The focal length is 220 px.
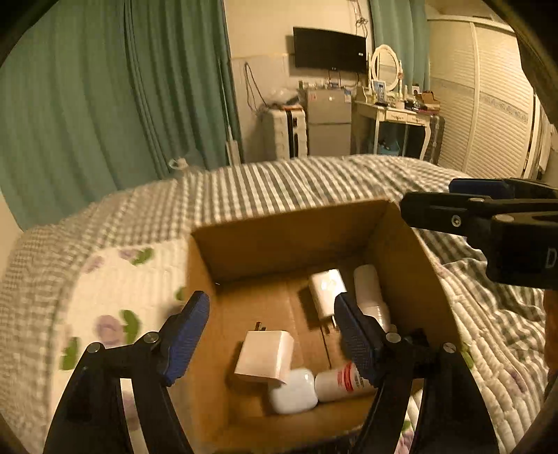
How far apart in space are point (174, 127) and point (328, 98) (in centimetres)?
142.2

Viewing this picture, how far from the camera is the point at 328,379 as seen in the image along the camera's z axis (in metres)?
0.171

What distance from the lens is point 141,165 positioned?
1.549 metres

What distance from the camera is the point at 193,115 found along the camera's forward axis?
1674 mm

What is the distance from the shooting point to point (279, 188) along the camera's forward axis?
404mm

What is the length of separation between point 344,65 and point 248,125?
1133 mm

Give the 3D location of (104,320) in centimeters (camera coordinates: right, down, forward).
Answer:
(-20.7, 10.1, 19.3)

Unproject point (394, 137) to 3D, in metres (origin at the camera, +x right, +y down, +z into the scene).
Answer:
(1.352, -1.114, 1.881)

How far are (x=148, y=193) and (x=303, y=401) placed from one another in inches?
18.99

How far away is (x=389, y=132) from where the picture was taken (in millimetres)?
1840

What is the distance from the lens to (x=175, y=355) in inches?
2.76

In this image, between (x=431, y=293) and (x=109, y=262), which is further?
(x=109, y=262)

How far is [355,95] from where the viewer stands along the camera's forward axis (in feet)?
5.373

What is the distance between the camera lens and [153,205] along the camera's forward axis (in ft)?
1.285

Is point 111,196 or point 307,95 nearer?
point 111,196

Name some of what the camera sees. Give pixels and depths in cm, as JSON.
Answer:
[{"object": "cardboard box", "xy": [289, 240], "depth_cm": 23.0}]

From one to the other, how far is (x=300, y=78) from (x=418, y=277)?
2.033m

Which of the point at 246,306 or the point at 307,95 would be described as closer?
the point at 246,306
